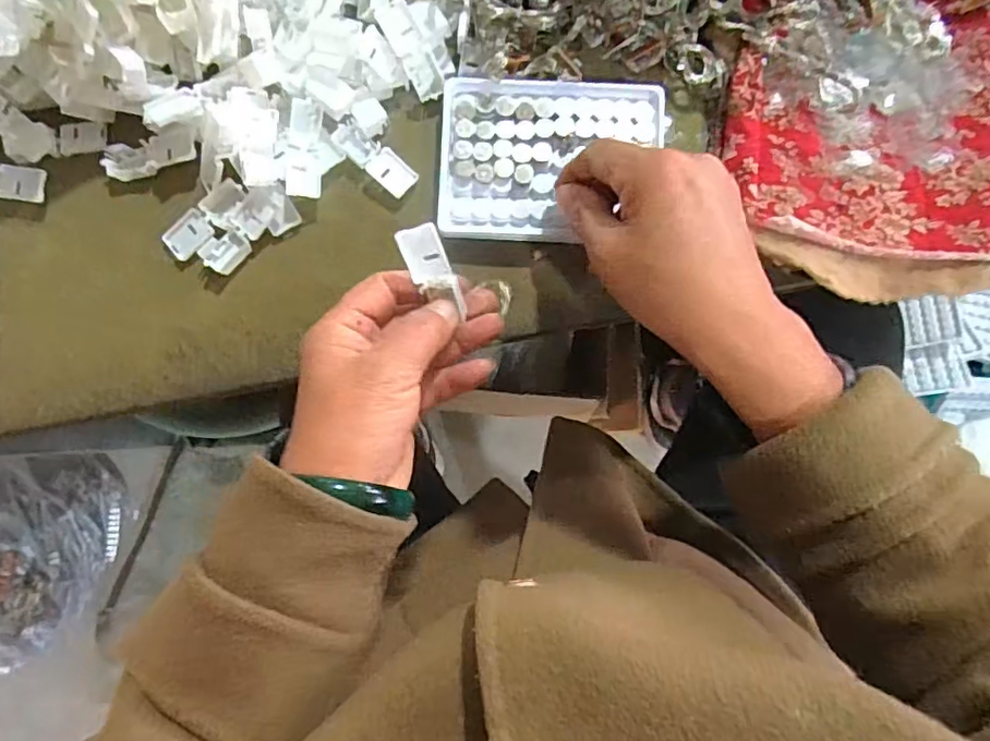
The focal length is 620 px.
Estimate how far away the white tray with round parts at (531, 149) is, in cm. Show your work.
Endpoints: (440, 140), (666, 140)
Physical size: about 13.2 cm
Size in pixels = 666 - 440 = 226 px
Distance from the camera = focal length * physical size / size in pixels = 620 * 13.2 / 226 = 36.2 cm
